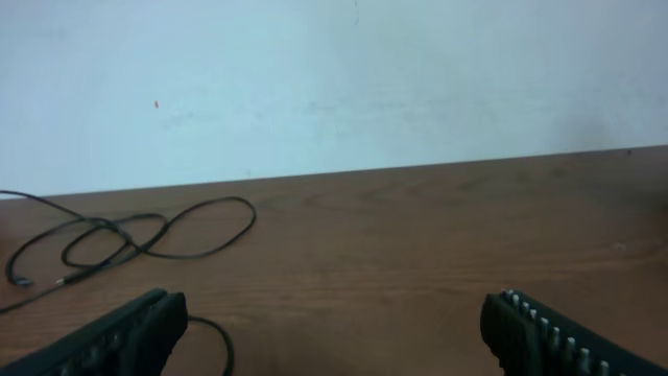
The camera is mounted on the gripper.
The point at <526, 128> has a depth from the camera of 29 inches.
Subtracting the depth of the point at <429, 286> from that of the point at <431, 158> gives 11 inches.
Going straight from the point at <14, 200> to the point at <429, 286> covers 31 inches.
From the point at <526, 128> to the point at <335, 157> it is 17 inches.
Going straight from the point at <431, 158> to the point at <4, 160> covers 33 inches.
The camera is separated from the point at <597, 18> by 25 inches.
